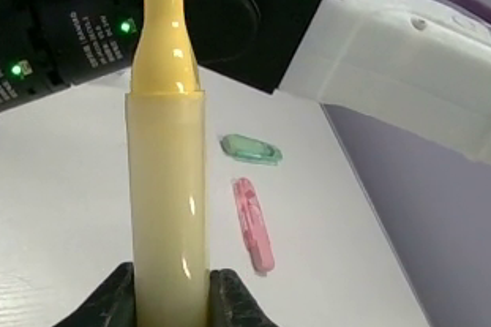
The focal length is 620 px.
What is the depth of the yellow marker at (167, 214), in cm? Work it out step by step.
Physical span ≈ 1.4 cm
Opposite edges: (132, 215), (205, 213)
Span in the image = √((205 − 132)² + (215 − 213)²) = 73 px
Depth = focal length × physical span / span in the image = 620 × 1.4 / 73 = 11.9 cm
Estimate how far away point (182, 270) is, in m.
0.115
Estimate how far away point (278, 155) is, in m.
0.748
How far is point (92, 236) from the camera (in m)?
0.492
